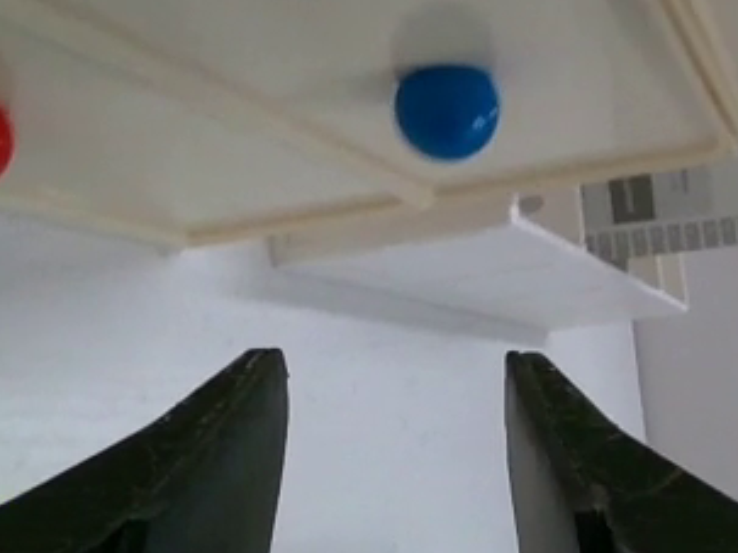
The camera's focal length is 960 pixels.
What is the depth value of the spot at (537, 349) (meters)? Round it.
~0.59 m.

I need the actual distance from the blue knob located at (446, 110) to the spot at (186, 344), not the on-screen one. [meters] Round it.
~0.15 m.

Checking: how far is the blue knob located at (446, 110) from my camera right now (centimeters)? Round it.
~16 cm.

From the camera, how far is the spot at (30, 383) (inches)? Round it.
~9 in.

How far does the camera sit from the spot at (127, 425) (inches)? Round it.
~10 in.

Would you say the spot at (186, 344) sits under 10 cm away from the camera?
No.

